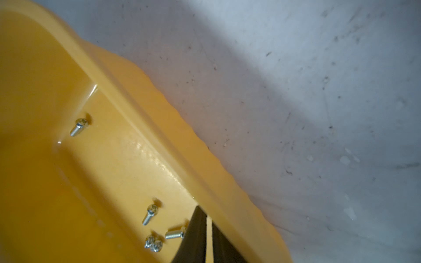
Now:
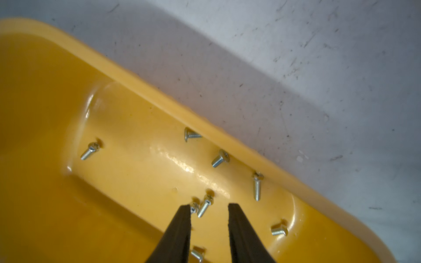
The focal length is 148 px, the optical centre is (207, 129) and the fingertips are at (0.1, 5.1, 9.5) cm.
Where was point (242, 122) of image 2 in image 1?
[266, 104]
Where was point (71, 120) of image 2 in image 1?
[71, 99]
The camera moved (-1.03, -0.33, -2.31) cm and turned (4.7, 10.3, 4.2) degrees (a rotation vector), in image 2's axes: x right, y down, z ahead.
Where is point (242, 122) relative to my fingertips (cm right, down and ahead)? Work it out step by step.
In image 1: (266, 104)
Lens distortion: small
With the camera's turn undone = (266, 104) rotated by (-4.7, -10.3, -4.2) degrees = (235, 114)
Shift in y = 114 - 122 = -8 px, too small to triangulate
Depth: about 12.7 cm
Right of the camera = (x - centre x) * depth / focal length = (242 - 207) * 12.7 / 148 = 3.0 cm
Down from the camera = (y - centre y) * depth / focal length = (122 - 129) * 12.7 / 148 = -0.6 cm
From the fingertips = (right, down, depth) - fingertips = (3.0, -0.6, 12.7) - (0.1, 5.1, 9.5) = (2.9, -5.7, 3.2) cm
Between the fingers? no
